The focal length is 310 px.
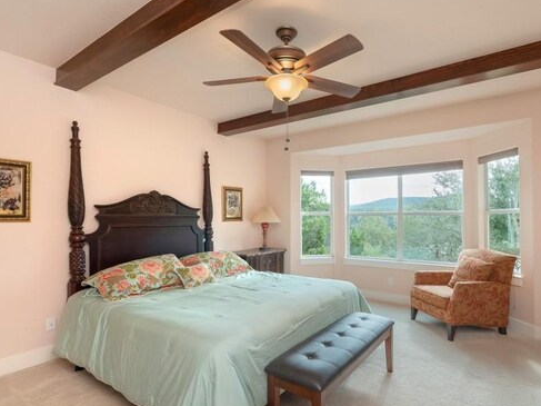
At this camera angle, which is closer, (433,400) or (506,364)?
(433,400)

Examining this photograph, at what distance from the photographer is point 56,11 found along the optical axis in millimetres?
2339

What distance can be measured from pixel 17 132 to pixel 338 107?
3091 millimetres

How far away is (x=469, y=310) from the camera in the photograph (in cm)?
319

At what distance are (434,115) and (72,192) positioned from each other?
418 centimetres

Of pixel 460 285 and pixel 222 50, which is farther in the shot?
pixel 460 285

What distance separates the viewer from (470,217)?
411 cm

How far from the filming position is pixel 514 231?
356cm

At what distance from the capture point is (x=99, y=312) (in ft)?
8.69

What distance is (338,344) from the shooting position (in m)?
2.06

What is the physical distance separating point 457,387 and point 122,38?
360cm

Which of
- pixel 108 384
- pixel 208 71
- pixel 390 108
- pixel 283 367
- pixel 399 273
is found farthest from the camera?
pixel 399 273

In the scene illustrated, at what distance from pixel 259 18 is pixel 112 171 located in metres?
2.36

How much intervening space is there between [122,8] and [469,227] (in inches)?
177

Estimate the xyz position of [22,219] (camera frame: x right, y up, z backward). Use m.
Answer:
(-2.18, -0.16, -3.00)

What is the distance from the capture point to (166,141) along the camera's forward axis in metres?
4.16

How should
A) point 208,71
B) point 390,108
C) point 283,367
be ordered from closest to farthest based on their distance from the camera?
point 283,367 < point 208,71 < point 390,108

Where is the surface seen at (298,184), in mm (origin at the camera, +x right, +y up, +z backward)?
(499, 314, -5347)

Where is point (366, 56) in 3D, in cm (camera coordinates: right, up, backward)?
(85, 128, -272)

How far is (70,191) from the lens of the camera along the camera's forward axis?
3.24 metres

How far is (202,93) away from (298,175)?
86.5 inches

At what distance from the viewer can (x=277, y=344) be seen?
207 cm

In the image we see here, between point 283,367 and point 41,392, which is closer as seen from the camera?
point 283,367
